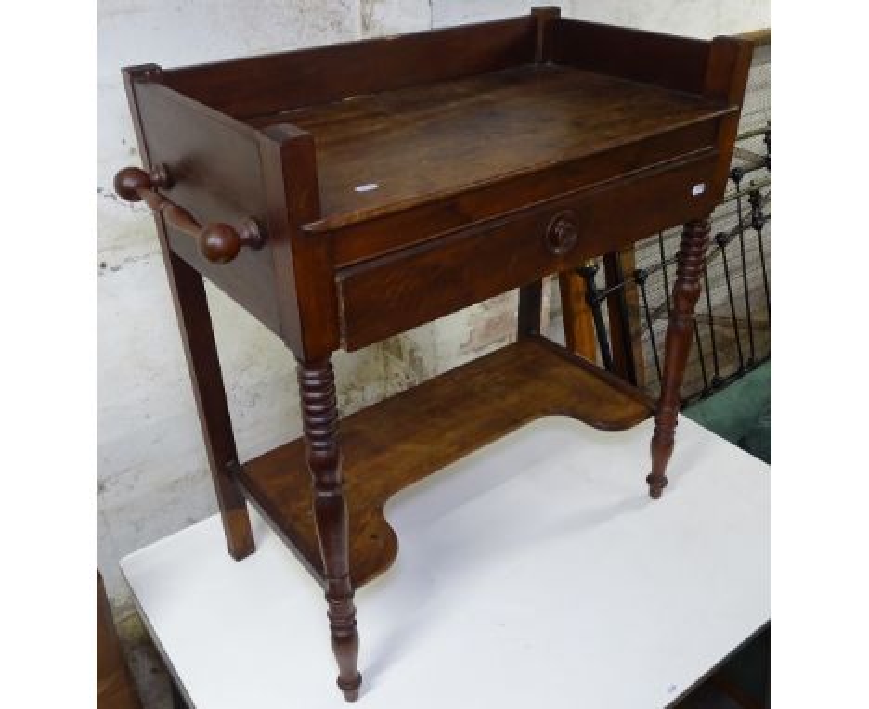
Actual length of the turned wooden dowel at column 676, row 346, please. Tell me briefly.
Approximately 0.47 m.
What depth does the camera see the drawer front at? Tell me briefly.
Its depth is about 1.71 m.
